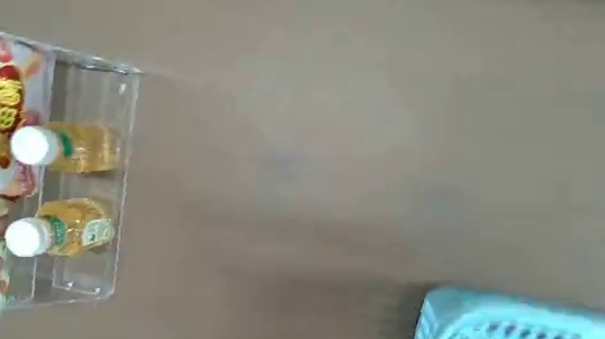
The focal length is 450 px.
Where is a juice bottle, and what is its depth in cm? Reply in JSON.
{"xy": [65, 228], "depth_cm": 50.6}
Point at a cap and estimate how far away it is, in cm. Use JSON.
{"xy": [35, 145], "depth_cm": 44.6}
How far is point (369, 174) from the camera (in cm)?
58.9
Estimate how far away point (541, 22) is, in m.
0.547
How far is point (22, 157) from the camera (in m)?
0.449
